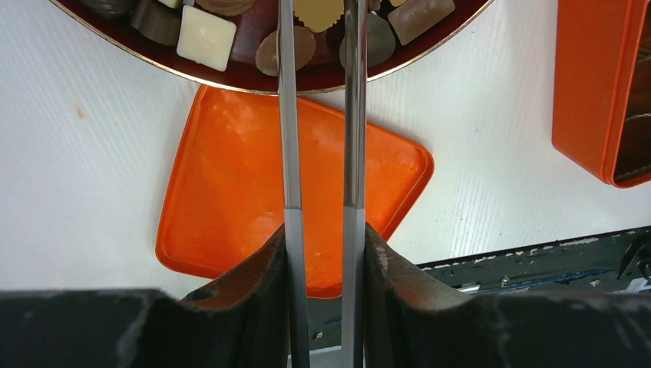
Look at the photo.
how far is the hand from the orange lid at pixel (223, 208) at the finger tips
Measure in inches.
5.7 inches
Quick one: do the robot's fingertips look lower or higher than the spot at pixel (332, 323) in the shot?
higher
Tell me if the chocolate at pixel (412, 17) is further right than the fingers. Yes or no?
yes
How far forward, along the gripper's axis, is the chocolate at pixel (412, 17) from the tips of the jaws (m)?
0.114 metres
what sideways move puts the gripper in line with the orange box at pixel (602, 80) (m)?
0.174 metres right
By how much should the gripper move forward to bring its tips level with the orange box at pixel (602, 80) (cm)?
10.0 centimetres
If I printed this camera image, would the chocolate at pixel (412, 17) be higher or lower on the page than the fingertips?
higher
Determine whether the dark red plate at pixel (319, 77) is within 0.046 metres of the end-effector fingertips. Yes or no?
no
